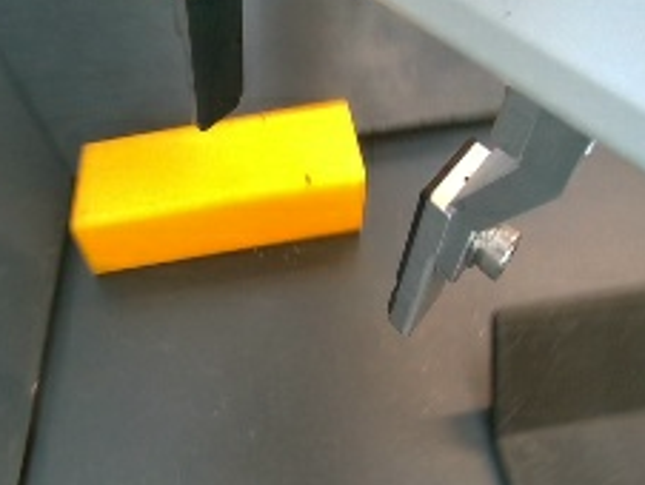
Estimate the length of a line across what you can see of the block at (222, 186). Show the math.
Actual span ≈ 14.9 cm
Opposite edges: (72, 211), (362, 163)
Apparent span = sqrt((362 - 72)^2 + (211 - 163)^2) = 294 px
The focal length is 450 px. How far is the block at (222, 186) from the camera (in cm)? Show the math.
Distance = focal length * actual span / apparent span = 450 * 14.9 / 294 = 22.8 cm
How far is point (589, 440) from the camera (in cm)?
18.5
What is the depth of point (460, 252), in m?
0.113
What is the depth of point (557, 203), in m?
0.252
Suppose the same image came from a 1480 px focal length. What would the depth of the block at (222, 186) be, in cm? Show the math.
Distance = focal length * actual span / apparent span = 1480 * 14.9 / 294 = 75.0 cm
